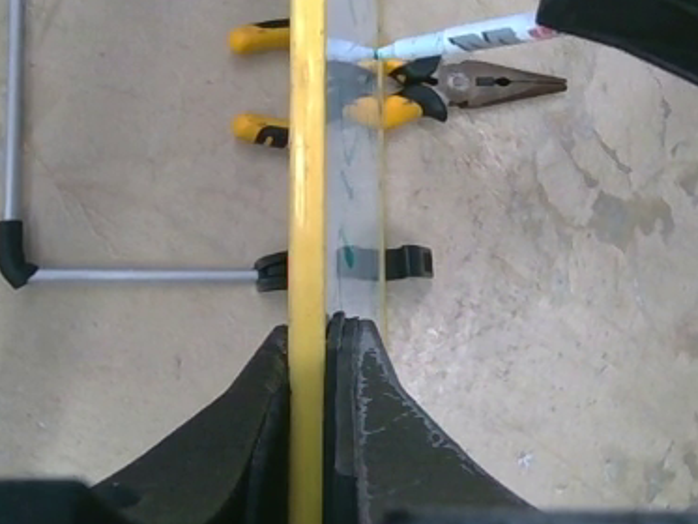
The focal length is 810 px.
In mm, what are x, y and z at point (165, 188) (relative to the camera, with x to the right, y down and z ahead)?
(-75, -31, 333)

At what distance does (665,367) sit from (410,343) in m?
0.131

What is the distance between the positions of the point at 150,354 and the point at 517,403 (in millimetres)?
162

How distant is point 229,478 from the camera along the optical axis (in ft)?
0.263

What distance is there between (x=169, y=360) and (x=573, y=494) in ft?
0.625

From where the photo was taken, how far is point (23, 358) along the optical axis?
31.3cm

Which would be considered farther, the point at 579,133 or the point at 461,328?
the point at 579,133

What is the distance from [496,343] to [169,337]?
0.473 ft

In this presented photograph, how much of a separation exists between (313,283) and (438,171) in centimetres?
25.0

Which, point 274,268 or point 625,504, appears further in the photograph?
point 625,504

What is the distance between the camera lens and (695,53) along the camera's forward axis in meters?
0.240

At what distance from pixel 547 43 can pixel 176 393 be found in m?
0.239

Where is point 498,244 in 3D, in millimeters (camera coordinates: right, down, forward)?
(69, -8, 371)

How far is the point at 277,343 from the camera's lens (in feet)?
0.420

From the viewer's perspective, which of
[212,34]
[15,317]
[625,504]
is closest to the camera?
[15,317]

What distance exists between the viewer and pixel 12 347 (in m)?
0.312

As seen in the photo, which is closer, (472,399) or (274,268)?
(274,268)

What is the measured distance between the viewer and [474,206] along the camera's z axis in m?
0.369

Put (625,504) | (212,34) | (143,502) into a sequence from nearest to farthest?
(143,502) < (212,34) < (625,504)

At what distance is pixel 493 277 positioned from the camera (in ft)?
1.210

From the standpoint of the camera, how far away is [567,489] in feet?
1.210

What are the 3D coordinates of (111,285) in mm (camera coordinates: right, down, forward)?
(-94, 9, 324)

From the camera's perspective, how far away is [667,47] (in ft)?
0.797
